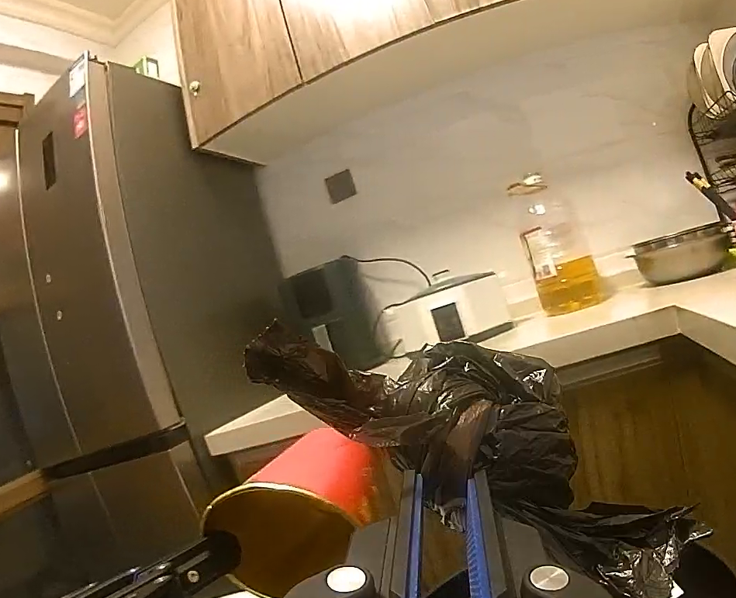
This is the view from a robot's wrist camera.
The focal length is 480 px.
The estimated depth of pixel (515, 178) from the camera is 50.2 in.
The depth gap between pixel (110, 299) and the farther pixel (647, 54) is 6.6 in.
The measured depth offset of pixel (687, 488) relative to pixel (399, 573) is 22.9 in.
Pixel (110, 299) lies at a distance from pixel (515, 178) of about 42.1 in.
